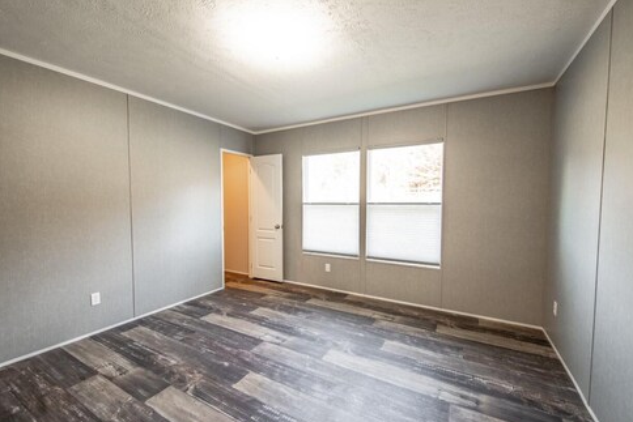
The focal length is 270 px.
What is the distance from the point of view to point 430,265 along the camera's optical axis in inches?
137

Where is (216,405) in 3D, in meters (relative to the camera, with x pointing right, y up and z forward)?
(-0.68, -1.32, 1.78)

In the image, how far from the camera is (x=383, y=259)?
3.78 m

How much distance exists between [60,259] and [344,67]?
3.27 metres

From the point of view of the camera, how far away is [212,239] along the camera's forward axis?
13.3ft

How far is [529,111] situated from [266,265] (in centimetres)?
416

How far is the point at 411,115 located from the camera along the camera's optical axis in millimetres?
3547

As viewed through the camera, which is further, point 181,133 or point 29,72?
point 181,133

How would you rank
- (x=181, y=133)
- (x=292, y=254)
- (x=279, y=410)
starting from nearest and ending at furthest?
(x=279, y=410), (x=181, y=133), (x=292, y=254)

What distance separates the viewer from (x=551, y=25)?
1965mm

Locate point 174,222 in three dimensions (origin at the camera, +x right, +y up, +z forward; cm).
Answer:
(-189, -16, 351)

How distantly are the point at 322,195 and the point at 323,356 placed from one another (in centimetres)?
241

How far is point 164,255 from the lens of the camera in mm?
3391

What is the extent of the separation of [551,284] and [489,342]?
2.81 ft

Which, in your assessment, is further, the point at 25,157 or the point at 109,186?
the point at 109,186

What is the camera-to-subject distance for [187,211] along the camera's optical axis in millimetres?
3673

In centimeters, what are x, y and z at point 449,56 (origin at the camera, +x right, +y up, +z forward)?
(114, 134, 238)

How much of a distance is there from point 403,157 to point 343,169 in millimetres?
874

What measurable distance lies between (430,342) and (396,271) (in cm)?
115

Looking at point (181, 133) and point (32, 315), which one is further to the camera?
point (181, 133)

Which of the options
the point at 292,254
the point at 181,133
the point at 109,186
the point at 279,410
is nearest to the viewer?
the point at 279,410

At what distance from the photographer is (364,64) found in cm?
250

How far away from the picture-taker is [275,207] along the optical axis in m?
4.57
